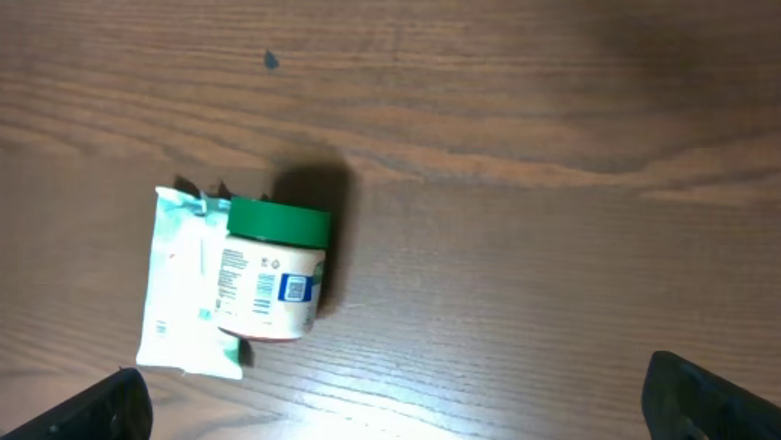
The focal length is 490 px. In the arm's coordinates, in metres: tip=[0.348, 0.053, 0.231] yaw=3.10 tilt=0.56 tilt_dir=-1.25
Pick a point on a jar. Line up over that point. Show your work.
Jar: pixel (277, 241)
Where the gripper would land: (465, 308)
Error right in the image ≈ -0.108 m
Error up in the image ≈ 0.043 m
Image right, in the arm's axes = (cos(yaw), sin(yaw)) = (cos(3.10), sin(3.10)) = (-0.999, 0.042)
Image up, in the arm's axes = (-sin(yaw), cos(yaw)) = (-0.042, -0.999)
Move = error right · image right + error up · image up = -0.108 · (-0.999, 0.042) + 0.043 · (-0.042, -0.999) = (0.106, -0.047) m
Target = tip + move = (0.348, 0.053) + (0.106, -0.047) = (0.454, 0.006) m
Distance to move = √(0.106² + (-0.047)²) = 0.116 m
Lined up before moving (within 0.02 m)? 0.116 ≥ 0.02, so no
